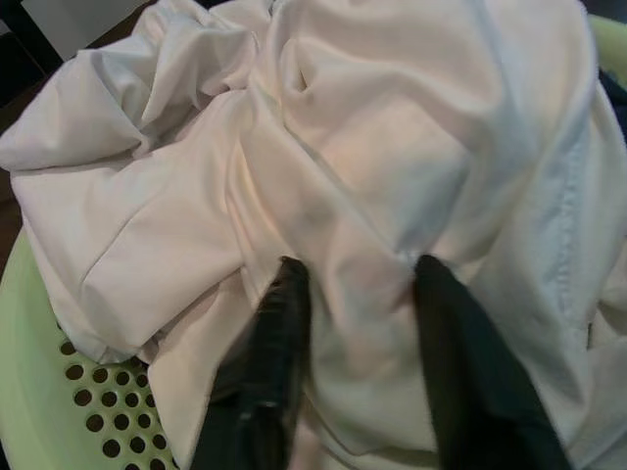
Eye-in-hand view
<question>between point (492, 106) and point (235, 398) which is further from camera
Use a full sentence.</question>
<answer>Of point (492, 106) and point (235, 398), the one sitting further away is point (492, 106).</answer>
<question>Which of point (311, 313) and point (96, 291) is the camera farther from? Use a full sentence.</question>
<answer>Of the two, point (311, 313) and point (96, 291), the farther is point (96, 291).</answer>
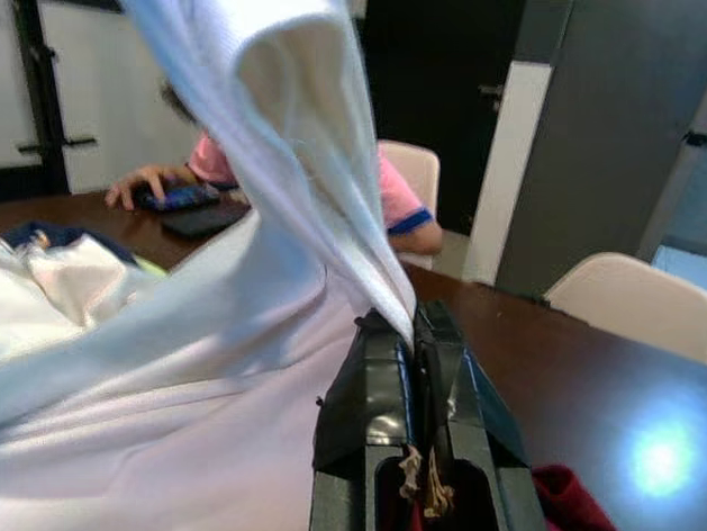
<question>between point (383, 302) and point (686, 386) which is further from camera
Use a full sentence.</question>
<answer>Of point (383, 302) and point (686, 386), the one sitting further away is point (686, 386).</answer>
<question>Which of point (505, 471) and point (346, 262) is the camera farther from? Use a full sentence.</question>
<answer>Of the two, point (505, 471) and point (346, 262), the farther is point (346, 262).</answer>
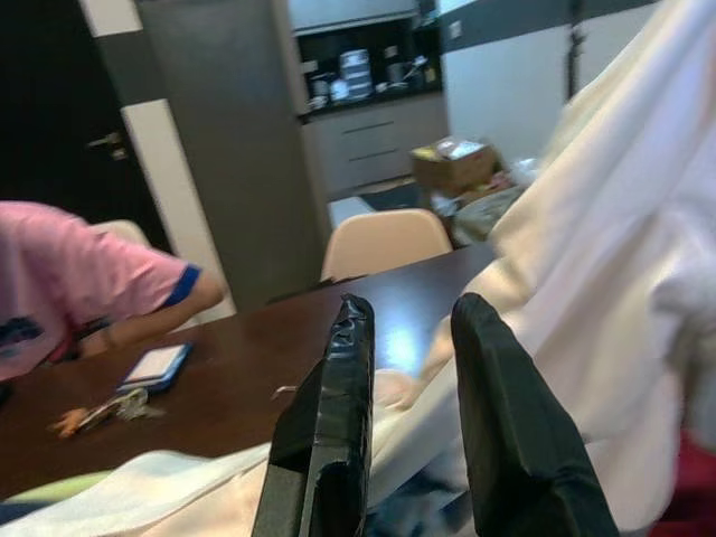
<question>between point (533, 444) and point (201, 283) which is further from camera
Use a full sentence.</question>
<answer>Of point (533, 444) and point (201, 283), the one sitting further away is point (201, 283).</answer>
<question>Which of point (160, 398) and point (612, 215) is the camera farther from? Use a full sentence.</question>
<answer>Of the two, point (160, 398) and point (612, 215), the farther is point (160, 398).</answer>
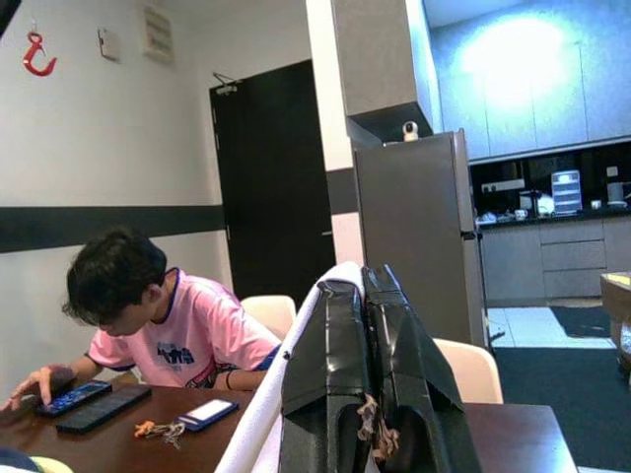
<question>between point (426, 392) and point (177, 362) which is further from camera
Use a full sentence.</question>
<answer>Of point (426, 392) and point (177, 362), the one sitting further away is point (177, 362).</answer>
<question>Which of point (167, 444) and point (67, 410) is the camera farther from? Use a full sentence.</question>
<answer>Of the two, point (167, 444) and point (67, 410), the farther is point (67, 410).</answer>
